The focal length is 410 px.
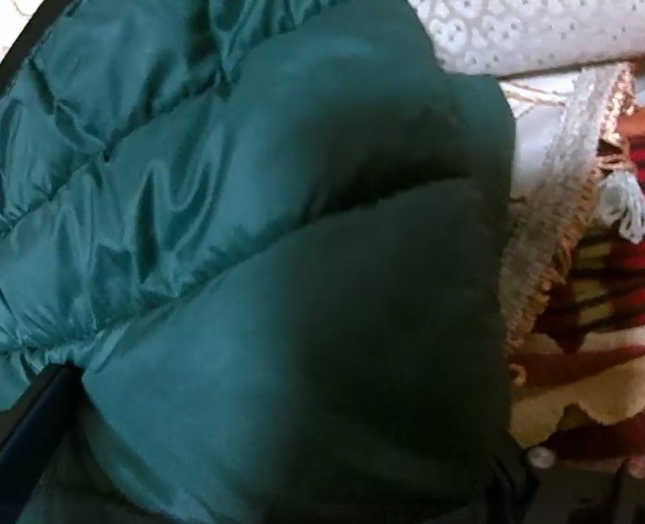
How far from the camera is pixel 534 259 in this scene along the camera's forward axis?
0.110 metres

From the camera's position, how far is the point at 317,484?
0.203ft

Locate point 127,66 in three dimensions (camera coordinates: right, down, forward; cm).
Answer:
(-4.3, -4.5, 7.7)

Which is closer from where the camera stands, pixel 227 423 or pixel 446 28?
pixel 227 423

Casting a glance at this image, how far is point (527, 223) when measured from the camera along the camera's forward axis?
0.114 meters

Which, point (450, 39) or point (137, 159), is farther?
point (450, 39)

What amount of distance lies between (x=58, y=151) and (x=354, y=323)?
0.279 ft

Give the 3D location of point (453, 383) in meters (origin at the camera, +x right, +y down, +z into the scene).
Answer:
(0.023, 0.021, 0.066)

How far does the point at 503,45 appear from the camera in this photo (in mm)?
116

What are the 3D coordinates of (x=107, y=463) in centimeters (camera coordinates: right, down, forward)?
(-4.9, 5.0, 7.8)

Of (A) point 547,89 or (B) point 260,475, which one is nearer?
(B) point 260,475

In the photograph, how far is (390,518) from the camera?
6.0cm

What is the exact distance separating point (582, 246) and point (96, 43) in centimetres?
15.1

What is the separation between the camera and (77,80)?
0.079 m

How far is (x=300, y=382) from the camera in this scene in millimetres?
63

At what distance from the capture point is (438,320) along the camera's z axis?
0.218 feet

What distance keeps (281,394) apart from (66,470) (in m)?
0.067

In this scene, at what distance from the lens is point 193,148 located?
0.077 meters

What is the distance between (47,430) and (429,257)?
9.5 cm

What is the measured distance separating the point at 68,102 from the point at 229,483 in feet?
0.316
